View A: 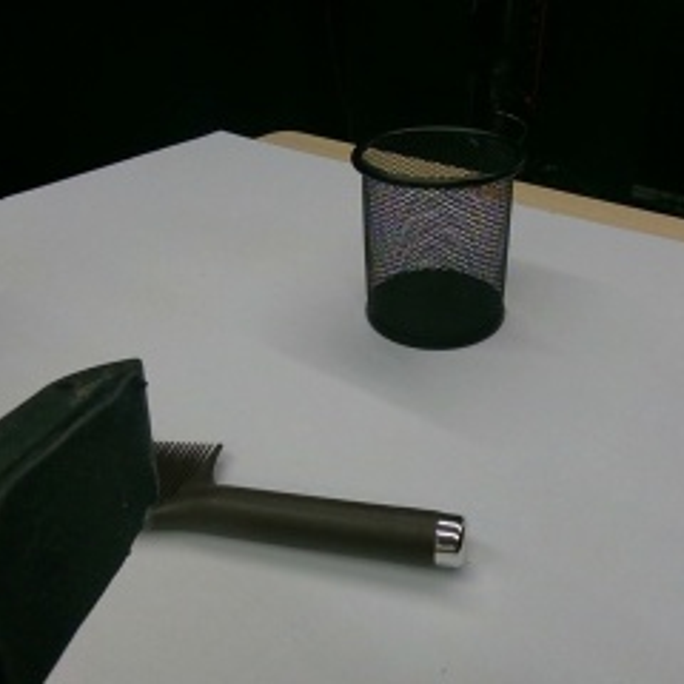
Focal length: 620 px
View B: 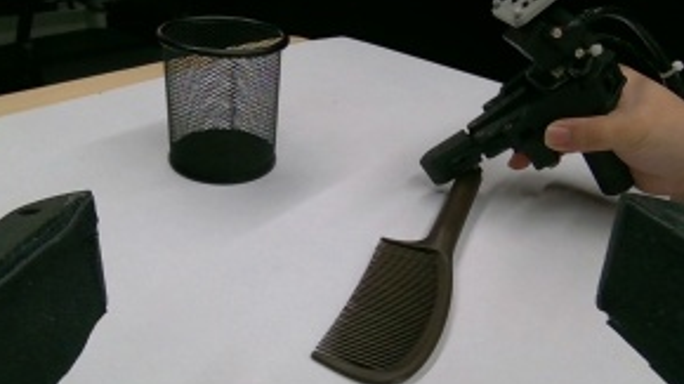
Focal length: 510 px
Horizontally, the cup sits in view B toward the left.
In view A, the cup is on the right.
